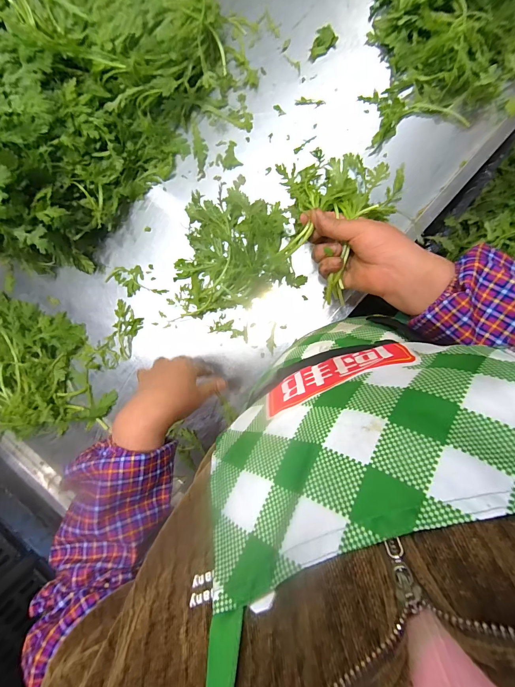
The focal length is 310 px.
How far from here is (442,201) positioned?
432 millimetres

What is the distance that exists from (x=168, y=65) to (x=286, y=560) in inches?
22.76

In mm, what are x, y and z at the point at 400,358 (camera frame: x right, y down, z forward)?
(111, 11, 238)

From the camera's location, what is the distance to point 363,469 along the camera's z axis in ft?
0.573

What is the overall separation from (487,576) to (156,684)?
17.2cm

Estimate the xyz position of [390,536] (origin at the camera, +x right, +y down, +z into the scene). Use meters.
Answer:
(0.065, 0.095, 0.150)

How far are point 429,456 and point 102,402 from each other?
0.529 meters

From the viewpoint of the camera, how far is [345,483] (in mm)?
174

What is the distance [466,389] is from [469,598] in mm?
104

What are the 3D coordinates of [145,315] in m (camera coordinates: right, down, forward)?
(-0.192, -0.048, 0.524)

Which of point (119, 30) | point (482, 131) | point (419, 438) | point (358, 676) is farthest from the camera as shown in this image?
point (482, 131)

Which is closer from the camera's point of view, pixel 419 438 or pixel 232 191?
pixel 419 438

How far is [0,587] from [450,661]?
0.586 m

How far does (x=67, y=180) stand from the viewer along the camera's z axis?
1.496 ft

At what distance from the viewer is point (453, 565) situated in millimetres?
136

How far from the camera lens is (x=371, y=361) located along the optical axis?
0.253 meters

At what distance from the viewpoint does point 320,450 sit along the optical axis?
0.191 metres

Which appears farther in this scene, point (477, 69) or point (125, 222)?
point (125, 222)

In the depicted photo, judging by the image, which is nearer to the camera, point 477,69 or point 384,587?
point 384,587

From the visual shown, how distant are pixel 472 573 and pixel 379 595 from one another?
0.041m

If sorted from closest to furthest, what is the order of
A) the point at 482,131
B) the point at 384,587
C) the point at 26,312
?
the point at 384,587, the point at 482,131, the point at 26,312

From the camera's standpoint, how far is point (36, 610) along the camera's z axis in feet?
0.960

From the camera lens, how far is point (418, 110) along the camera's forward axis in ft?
1.480
